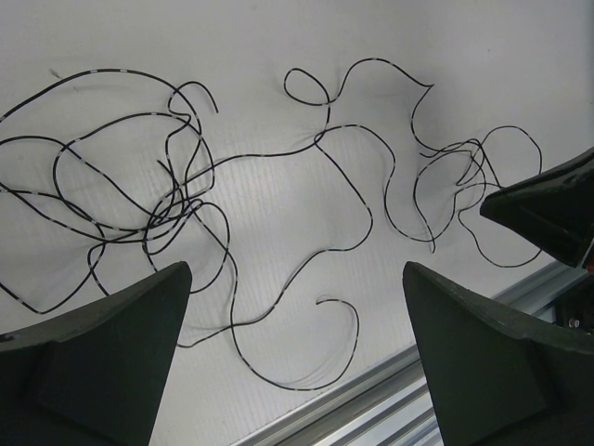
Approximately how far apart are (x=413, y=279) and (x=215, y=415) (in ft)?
0.676

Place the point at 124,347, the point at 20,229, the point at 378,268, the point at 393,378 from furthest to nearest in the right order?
the point at 393,378 > the point at 378,268 > the point at 20,229 > the point at 124,347

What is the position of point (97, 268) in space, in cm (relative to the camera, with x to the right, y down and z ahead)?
(-12.0, 2.2, 22.3)

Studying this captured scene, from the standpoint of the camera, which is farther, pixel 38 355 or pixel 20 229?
pixel 20 229

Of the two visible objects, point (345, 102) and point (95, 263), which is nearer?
point (95, 263)

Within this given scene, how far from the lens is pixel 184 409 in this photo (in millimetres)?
258

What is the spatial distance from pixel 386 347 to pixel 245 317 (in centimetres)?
14.8

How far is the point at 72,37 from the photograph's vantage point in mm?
206

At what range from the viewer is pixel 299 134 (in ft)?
0.901

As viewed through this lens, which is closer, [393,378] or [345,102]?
[345,102]

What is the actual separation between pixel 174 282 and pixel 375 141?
232mm

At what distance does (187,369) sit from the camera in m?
0.255

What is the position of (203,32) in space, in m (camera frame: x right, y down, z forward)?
(-0.058, -0.134, 0.236)

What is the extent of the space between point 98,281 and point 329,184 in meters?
0.179

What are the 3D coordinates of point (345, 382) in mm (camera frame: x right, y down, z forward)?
(49, 134, 320)

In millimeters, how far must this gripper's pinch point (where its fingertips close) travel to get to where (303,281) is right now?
142

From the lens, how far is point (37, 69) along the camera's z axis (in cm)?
20.1

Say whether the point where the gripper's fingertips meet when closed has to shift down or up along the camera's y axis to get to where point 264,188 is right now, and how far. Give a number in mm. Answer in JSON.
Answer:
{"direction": "up", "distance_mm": 50}

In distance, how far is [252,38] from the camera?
0.251 m

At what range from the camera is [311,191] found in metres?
0.284

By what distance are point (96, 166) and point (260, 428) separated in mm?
230

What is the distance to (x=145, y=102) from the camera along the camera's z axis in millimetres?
226

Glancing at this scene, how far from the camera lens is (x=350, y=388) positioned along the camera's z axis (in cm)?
32.4

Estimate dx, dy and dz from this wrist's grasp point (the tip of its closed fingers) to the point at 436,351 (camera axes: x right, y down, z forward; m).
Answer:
(0.048, 0.020, -0.037)

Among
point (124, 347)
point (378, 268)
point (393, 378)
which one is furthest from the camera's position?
point (393, 378)

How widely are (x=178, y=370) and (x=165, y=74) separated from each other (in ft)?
0.655

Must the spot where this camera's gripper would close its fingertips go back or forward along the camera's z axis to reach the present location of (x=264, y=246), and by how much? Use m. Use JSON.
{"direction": "forward", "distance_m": 0.122}
